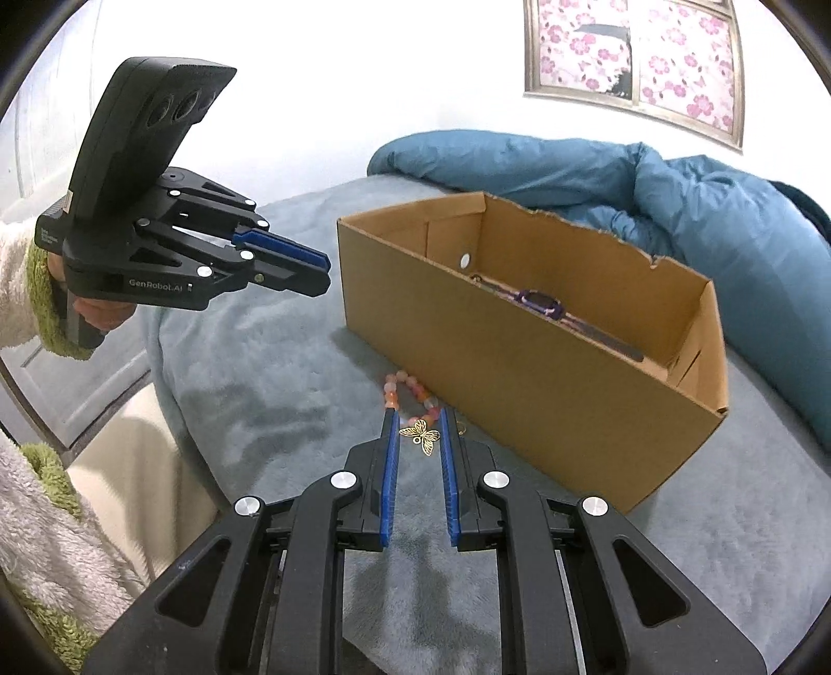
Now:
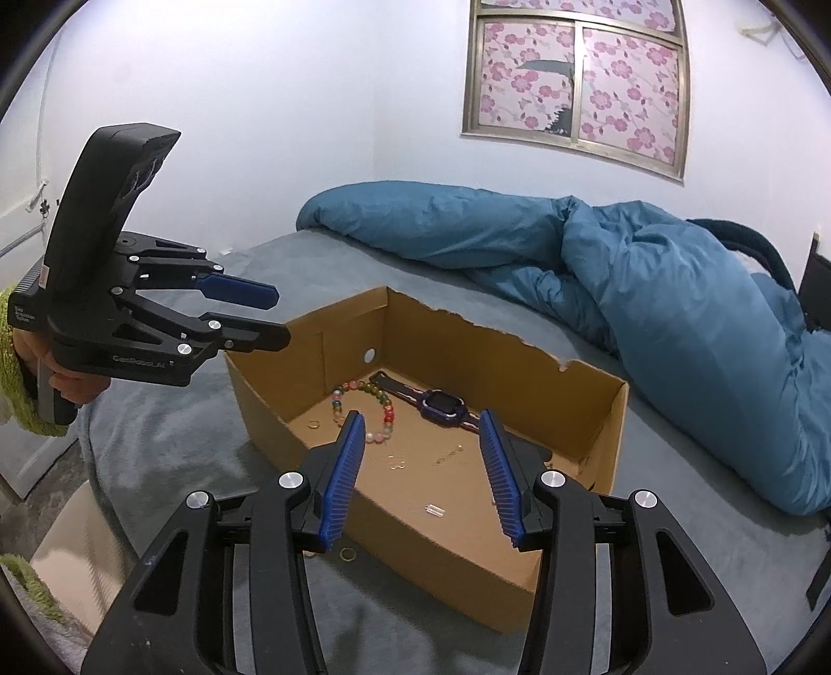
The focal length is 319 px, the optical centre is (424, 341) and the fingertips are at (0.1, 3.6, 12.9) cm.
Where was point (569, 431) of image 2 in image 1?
[659, 333]
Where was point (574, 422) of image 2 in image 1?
[664, 323]
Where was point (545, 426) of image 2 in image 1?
[637, 327]
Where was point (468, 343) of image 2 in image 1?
[564, 244]
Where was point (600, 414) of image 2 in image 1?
[688, 313]
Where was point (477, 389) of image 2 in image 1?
[572, 289]
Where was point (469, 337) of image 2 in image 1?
[565, 238]
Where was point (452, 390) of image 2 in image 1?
[548, 291]
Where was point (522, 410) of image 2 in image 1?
[615, 310]
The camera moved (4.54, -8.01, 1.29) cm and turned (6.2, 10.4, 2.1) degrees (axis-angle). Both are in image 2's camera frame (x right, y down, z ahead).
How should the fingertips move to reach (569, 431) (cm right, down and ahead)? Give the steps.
Match in image 1: (659, 333)
Lens distortion: too large to triangulate
Depth by eye ≈ 30.0 cm
Right of the camera ≈ 15.2 cm
Down from the camera ≈ 9.5 cm
Offset = (right, down, depth) - fingertips = (15.2, 9.5, 30.0) - (0.1, 3.6, 12.9) = (15.1, 5.9, 17.1) cm
Is that point where the fingertips would close? no
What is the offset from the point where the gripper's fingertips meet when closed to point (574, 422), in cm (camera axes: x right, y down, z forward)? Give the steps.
Match in image 1: (664, 323)
Lens distortion: too large to triangulate
Depth by eye ≈ 29.4 cm
Right of the camera ≈ 15.3 cm
Down from the camera ≈ 8.4 cm
Offset = (right, down, depth) - fingertips = (15.3, 8.4, 29.4) - (0.1, 3.6, 12.9) = (15.2, 4.8, 16.5) cm
Is that point where the fingertips would close? no
